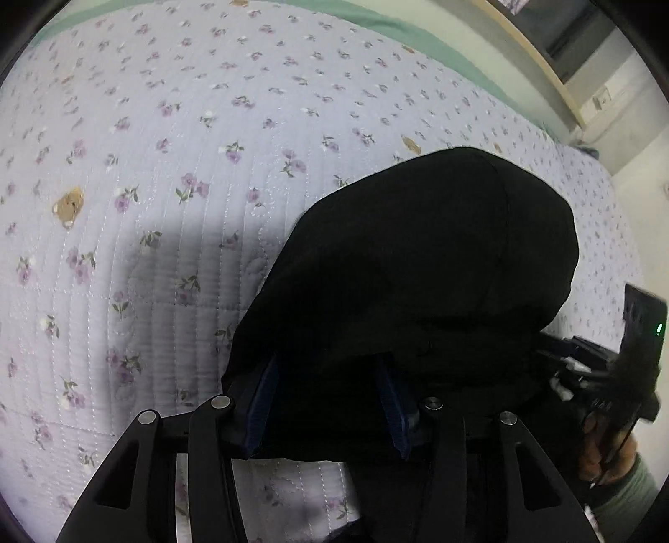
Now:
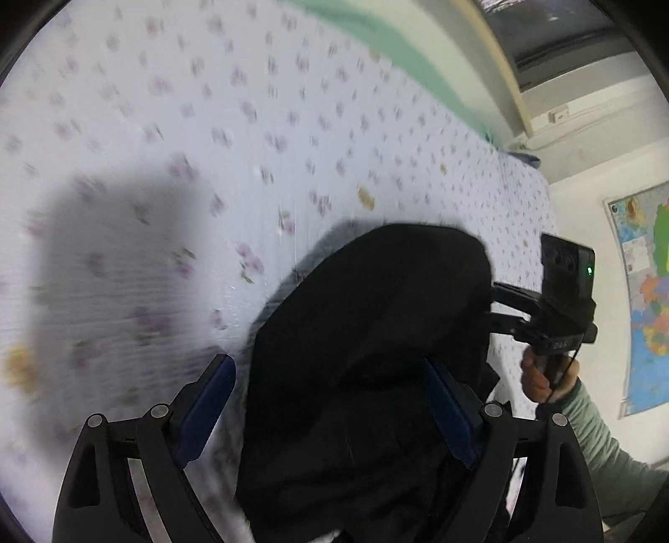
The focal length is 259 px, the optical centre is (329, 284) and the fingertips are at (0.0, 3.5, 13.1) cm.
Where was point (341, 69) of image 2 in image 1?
[381, 59]
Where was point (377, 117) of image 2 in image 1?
[420, 95]
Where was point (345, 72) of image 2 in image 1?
[384, 61]
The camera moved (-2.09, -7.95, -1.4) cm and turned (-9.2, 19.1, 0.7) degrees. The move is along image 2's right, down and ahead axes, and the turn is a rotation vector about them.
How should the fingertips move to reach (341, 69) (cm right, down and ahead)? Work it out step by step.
Same point in image 1: (381, 59)
Lens distortion: too large to triangulate
Depth by eye ~ 18.5 cm
Right of the camera ~ 1.2 cm
Down from the camera ~ -20.8 cm
From the fingertips = (right, down, depth) - fingertips = (1.2, -20.8, 18.5) - (0.0, 3.5, 13.1) = (1.2, -24.3, 5.4) cm
If I closed now, would that point be between the fingertips? no
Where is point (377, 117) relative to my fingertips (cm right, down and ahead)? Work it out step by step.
Same point in image 1: (420, 95)
Lens distortion: too large to triangulate
Depth by eye ~ 22.1 cm
Right of the camera ~ 4.9 cm
Down from the camera ~ -17.2 cm
From the fingertips = (right, down, depth) - fingertips = (4.9, -17.2, 22.1) - (0.0, 3.5, 13.1) = (4.9, -20.7, 9.0) cm
If I closed now, would that point be between the fingertips? no
